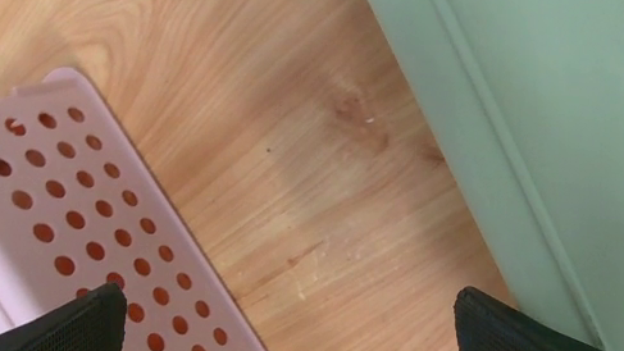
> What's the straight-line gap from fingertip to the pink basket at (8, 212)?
Approximately 11.9 cm.
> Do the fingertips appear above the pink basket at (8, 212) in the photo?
No.
